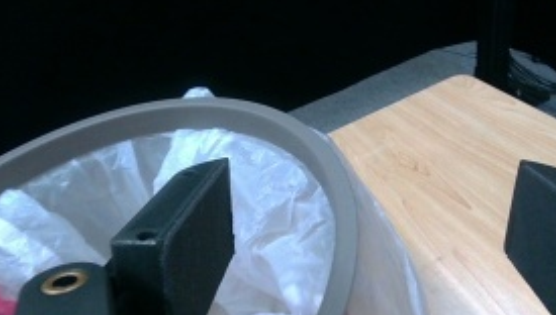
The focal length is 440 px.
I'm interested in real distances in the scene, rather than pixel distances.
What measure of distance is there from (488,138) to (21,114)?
1101mm

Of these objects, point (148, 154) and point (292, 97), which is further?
point (292, 97)

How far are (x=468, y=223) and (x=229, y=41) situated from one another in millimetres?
1003

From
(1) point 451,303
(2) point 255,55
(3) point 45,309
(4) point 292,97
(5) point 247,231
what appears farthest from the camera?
(4) point 292,97

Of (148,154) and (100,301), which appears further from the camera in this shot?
(148,154)

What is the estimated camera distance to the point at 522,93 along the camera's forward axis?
1.544 metres

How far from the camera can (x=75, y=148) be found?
24.7 centimetres

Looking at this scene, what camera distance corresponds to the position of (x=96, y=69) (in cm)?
118.9

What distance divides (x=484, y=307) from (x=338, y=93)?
133.9cm

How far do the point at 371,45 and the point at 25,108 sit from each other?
1051mm

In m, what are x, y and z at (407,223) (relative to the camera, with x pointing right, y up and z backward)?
(0.143, -0.072, -0.470)

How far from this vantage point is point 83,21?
1.122m

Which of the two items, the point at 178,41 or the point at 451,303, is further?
the point at 178,41

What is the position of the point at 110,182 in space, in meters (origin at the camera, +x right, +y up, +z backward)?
(-0.092, -0.014, -0.255)

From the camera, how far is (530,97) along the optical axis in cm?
153.1

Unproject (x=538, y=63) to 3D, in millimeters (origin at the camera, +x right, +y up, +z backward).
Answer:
(971, 352, -1544)

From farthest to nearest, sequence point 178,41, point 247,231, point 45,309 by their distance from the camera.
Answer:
point 178,41 → point 247,231 → point 45,309

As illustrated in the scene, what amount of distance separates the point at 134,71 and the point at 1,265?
1.081 metres

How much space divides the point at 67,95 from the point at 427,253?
105.6cm

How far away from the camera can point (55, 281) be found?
0.072 metres

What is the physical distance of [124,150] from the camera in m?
0.252

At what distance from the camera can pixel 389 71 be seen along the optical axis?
1.716 metres

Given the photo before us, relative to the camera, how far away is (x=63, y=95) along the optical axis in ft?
3.899
